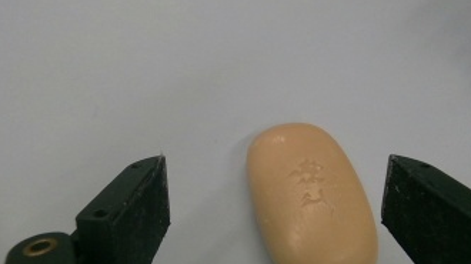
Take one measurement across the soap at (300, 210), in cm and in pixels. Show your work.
True size ≈ 5.5 cm
Edge pixels: (259, 225), (363, 190)
Size in pixels = √((363 - 259)² + (225 - 190)²) = 110 px
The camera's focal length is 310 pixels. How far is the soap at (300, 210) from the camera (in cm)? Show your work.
Depth = focal length × true size / size in pixels = 310 × 5.5 / 110 = 15.5 cm
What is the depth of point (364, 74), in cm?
22.6
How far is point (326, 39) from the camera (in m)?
0.243
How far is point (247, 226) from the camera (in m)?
0.166
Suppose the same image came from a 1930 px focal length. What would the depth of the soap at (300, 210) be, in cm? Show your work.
Depth = focal length × true size / size in pixels = 1930 × 5.5 / 110 = 96.5 cm
